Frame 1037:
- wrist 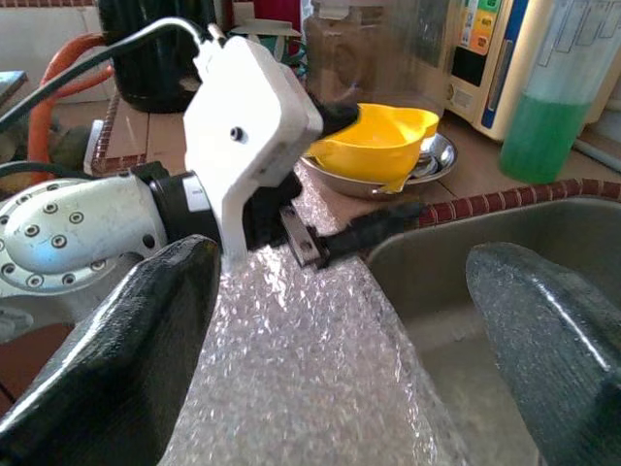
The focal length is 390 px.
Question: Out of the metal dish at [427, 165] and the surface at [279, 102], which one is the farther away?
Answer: metal dish at [427, 165]

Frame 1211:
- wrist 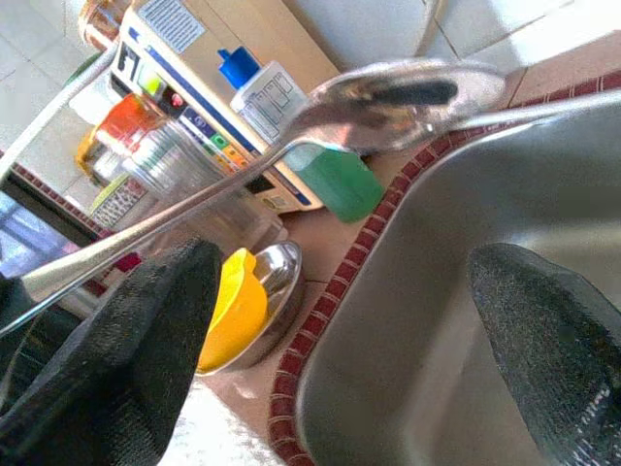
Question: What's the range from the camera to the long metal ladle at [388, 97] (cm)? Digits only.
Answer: 13.6

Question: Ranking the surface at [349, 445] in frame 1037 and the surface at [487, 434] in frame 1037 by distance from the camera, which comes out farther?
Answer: surface at [487, 434] in frame 1037

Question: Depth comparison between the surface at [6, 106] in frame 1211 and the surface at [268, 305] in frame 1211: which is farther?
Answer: surface at [6, 106] in frame 1211

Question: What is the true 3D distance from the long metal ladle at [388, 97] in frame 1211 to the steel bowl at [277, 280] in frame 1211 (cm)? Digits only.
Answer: 28.3

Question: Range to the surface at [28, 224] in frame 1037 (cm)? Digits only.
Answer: 15.0

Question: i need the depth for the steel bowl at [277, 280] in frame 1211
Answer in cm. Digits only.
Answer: 39.3

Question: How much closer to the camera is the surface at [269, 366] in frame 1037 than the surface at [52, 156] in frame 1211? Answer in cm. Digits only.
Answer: 64.4

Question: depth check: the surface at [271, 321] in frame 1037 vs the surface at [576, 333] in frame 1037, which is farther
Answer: surface at [271, 321] in frame 1037

